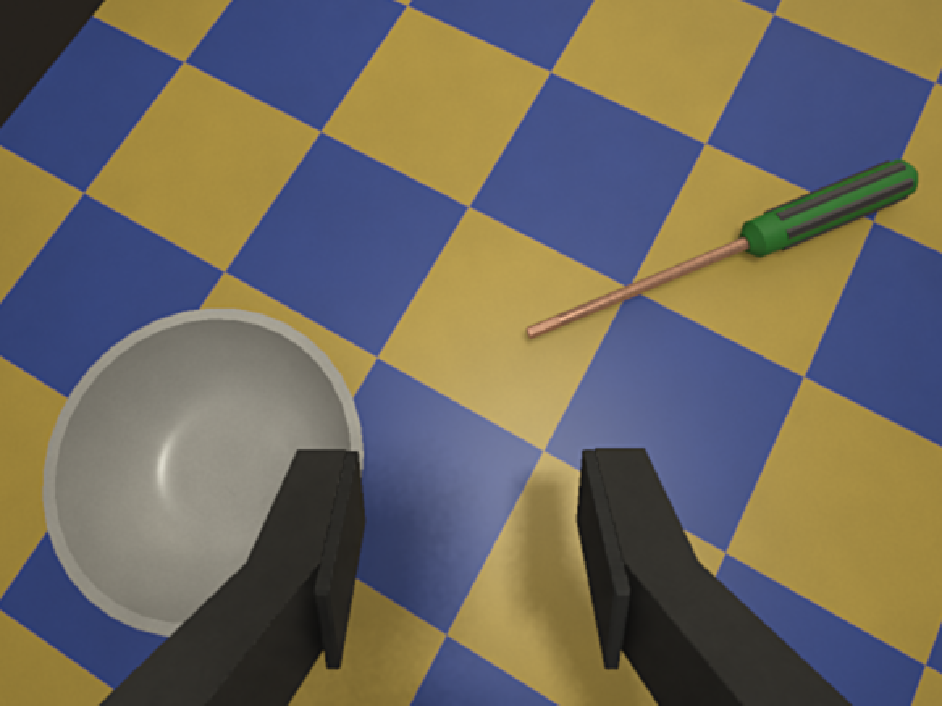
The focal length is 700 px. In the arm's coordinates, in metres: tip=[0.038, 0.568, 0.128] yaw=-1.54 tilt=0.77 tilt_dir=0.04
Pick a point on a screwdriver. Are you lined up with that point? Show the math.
Screwdriver: at (774, 230)
Where the gripper would land if lowered vertically: (473, 495)
Gap right in the image ≈ 0.089 m
Gap up in the image ≈ 0.074 m
Image right, in the arm's axes = (cos(yaw), sin(yaw)) = (cos(-1.54), sin(-1.54)) = (0.031, -1.000)
Image up, in the arm's axes = (-sin(yaw), cos(yaw)) = (1.000, 0.031)
Move = gap right × image right + gap up × image up = 0.089 × (0.031, -1.000) + 0.074 × (1.000, 0.031) = (0.077, -0.087) m
Goal = tip + move = (0.038, 0.568) + (0.077, -0.087) = (0.115, 0.481) m
Length of the move = √(0.077² + (-0.087)²) = 0.116 m
Lined up (within 0.02 m)? 0.116 ≥ 0.02, so no
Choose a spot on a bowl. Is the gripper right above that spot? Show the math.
Bowl: at (185, 458)
Where the gripper would land if lowered vertically: (473, 495)
Gap right in the image ≈ -0.082 m
Gap up in the image ≈ 0.012 m
Image right, in the arm's axes = (cos(yaw), sin(yaw)) = (cos(-1.54), sin(-1.54)) = (0.031, -1.000)
Image up, in the arm's axes = (-sin(yaw), cos(yaw)) = (1.000, 0.031)
Move = gap right × image right + gap up × image up = -0.082 × (0.031, -1.000) + 0.012 × (1.000, 0.031) = (0.009, 0.082) m
Goal = tip + move = (0.038, 0.568) + (0.009, 0.082) = (0.047, 0.650) m
Length of the move = √(0.009² + 0.082²) = 0.082 m
Lined up (within 0.02 m)? 0.082 ≥ 0.02, so no
